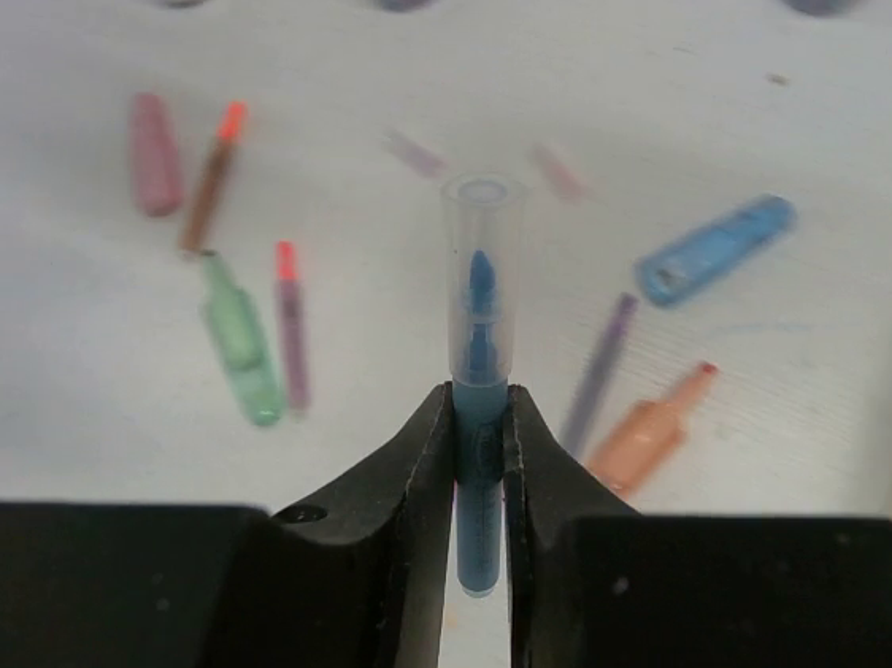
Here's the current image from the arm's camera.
- object length the blue pen @ (x=703, y=256) (cm): 8.7
- the purple pen @ (x=291, y=295) depth estimate (cm): 36.9
- the blue pen @ (x=703, y=256) width across (cm): 2.6
